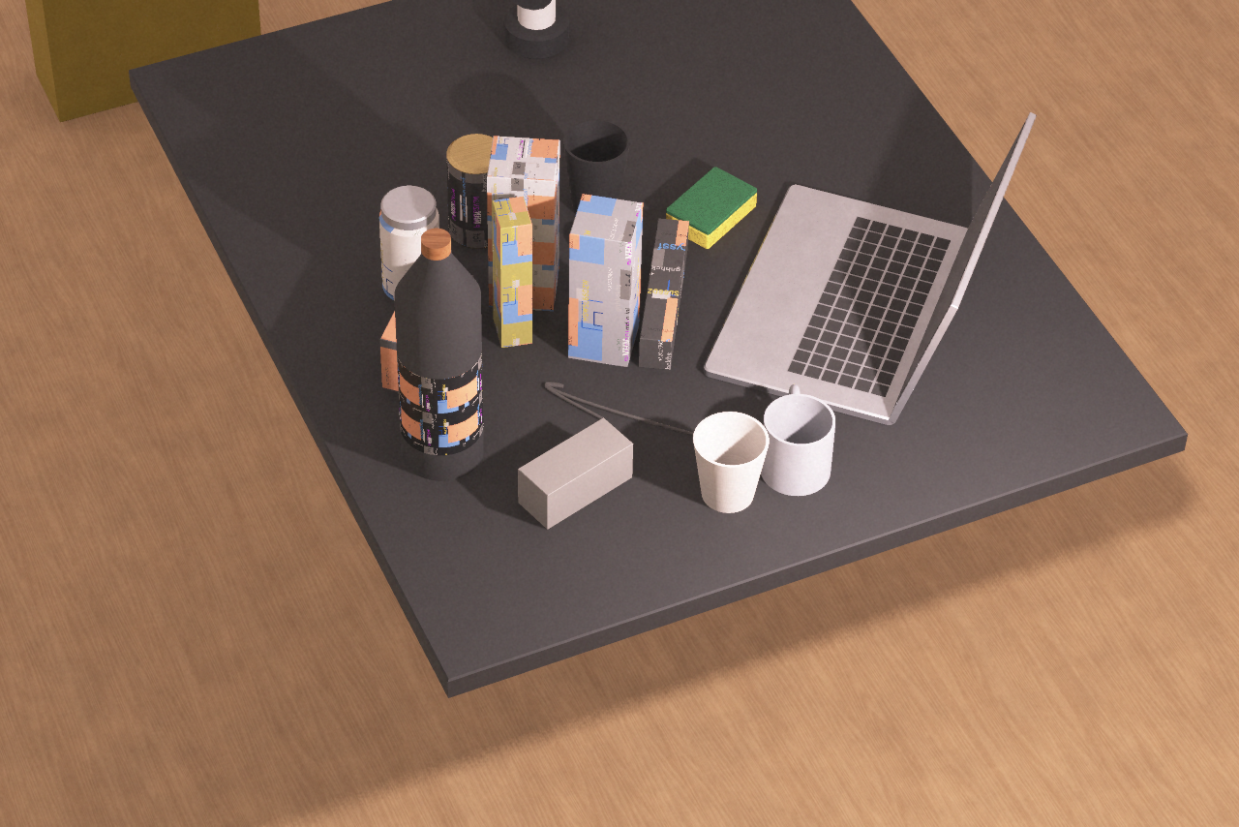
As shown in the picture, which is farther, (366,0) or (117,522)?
(366,0)

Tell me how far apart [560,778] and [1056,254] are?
1.228 metres

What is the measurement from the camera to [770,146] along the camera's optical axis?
12.173 feet

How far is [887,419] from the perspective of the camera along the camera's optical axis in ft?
11.142

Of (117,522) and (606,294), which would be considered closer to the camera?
(606,294)

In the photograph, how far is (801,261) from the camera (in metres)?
3.559

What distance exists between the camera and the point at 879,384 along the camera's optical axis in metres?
3.428

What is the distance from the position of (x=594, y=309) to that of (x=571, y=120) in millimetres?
409

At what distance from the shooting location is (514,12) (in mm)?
3817

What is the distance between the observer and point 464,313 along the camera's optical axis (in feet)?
10.411

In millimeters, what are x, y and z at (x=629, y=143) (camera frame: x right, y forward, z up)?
(11, 3559, 304)

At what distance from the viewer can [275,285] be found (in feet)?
11.596

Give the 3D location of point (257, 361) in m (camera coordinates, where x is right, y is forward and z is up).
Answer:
(-0.521, 4.550, 0.075)

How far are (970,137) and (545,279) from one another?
5.221 ft

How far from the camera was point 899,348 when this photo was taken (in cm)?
346.7

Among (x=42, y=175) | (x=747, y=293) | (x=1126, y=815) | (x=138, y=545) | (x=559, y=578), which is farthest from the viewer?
(x=42, y=175)

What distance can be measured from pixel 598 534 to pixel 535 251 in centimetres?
34.9
